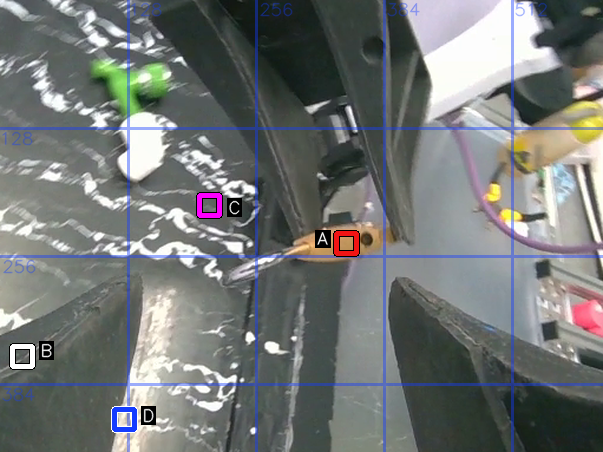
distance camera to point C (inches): 23.6
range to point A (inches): 7.9
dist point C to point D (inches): 9.9
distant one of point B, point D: point D
